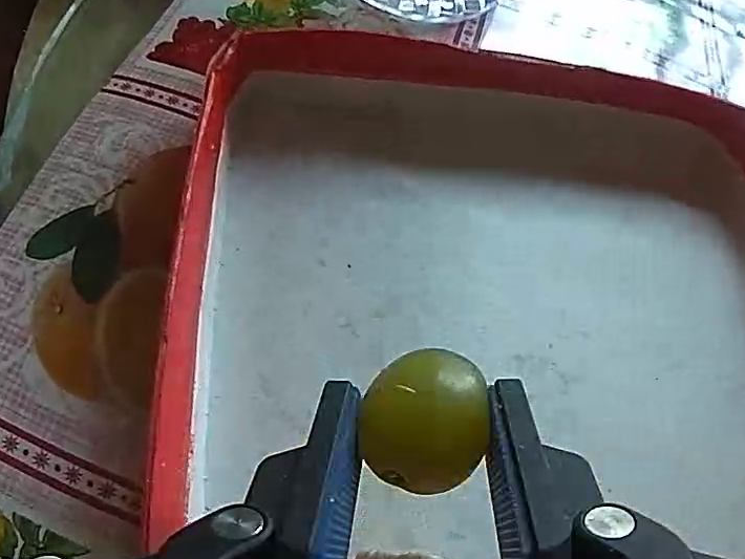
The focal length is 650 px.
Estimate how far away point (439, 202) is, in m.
0.20
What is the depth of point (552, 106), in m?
0.22
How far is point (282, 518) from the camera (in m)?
0.08
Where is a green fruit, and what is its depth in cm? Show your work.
Location: (426, 404)
Endpoints: (423, 349), (423, 494)
Size in pixels = 494 - 349 = 145 px
Physical size: about 2.7 cm
Distance = focal length * physical size / size in pixels = 650 * 2.7 / 145 = 12.1 cm
